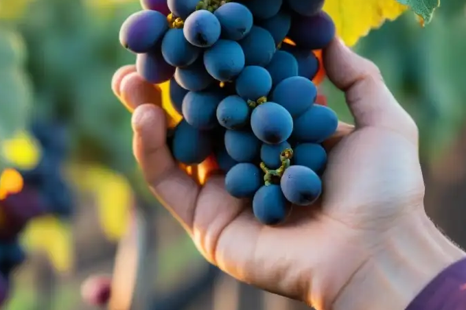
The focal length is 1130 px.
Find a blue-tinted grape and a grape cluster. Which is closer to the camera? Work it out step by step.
Blue-tinted grape: at (143, 31), depth ≈ 47.7 cm
Grape cluster: at (3, 226), depth ≈ 82.6 cm
Depths: 47.7 < 82.6
Answer: blue-tinted grape
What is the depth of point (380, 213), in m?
0.53
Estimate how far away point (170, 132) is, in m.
0.53
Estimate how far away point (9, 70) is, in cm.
78.9
